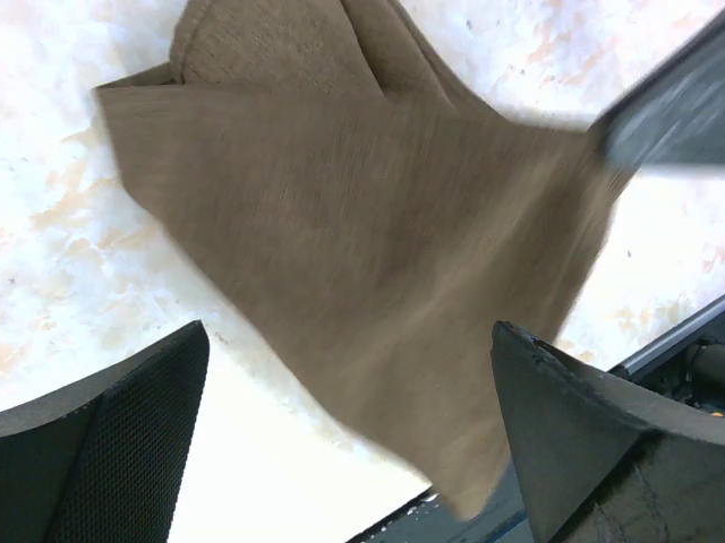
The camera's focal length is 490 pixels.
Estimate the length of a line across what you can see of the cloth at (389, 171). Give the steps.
True span ≈ 22.0 cm
Edges: (262, 335), (460, 82)
Span in the image = √((460 − 262)² + (335 − 82)²) = 321 px
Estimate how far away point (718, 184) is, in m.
0.459
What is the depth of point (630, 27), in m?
0.408
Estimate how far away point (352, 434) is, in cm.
33.4
